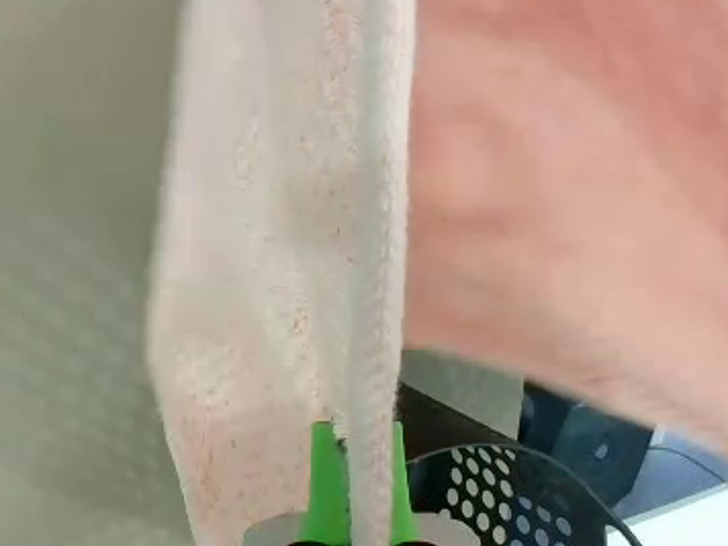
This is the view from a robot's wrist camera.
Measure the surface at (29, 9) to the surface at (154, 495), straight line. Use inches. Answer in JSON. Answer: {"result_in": 14.4}
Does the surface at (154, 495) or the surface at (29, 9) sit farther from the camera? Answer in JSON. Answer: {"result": "surface at (154, 495)"}
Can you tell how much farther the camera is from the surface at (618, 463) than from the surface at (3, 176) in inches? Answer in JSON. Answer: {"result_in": 39.6}
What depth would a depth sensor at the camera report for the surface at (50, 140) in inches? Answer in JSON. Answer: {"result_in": 17.5}
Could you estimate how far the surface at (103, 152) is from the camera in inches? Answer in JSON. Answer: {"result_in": 18.1}
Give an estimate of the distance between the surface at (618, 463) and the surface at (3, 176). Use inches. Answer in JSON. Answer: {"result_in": 53.0}
